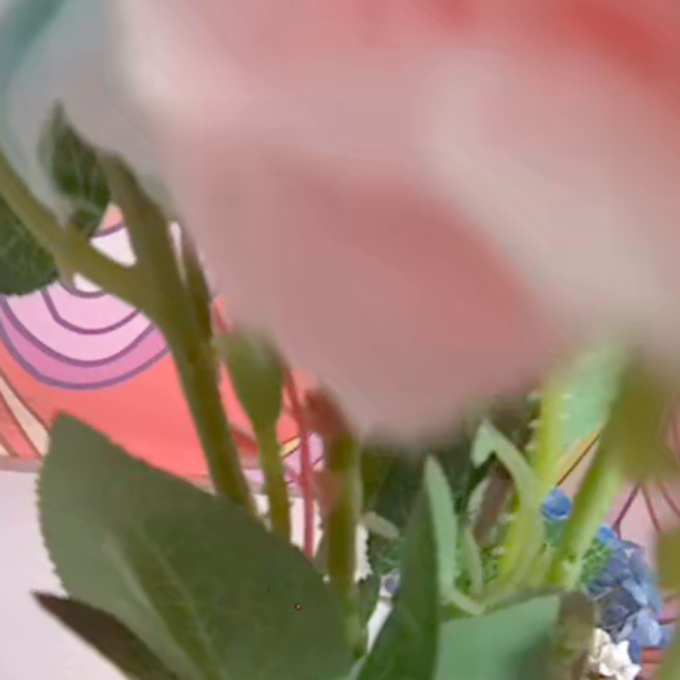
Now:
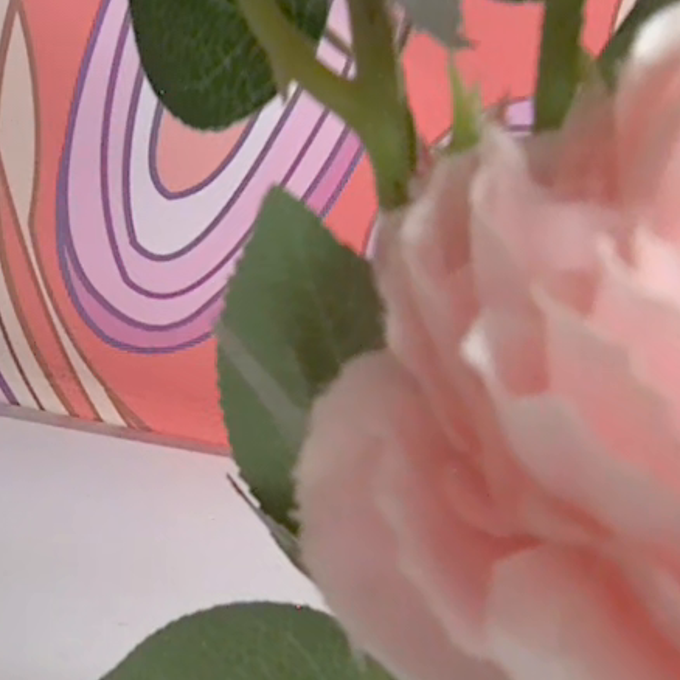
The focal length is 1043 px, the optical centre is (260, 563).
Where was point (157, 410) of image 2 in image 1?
hidden
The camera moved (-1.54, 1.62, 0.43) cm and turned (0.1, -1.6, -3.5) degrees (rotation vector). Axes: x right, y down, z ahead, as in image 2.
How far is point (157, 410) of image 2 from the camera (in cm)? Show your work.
Same point in image 1: hidden, so can't triangulate
Depth: about 69.5 cm
